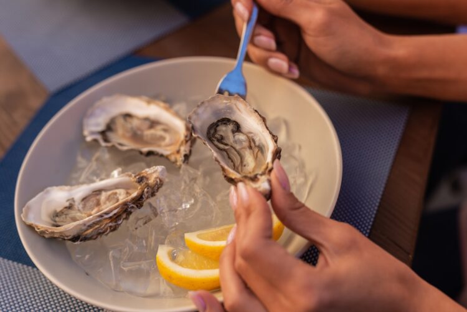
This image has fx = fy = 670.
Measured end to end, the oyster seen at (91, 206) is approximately 3.9 inches.
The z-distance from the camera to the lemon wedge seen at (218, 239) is 16.9 inches.
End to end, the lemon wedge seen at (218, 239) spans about 2.5 inches.
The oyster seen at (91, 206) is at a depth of 18.5 inches.
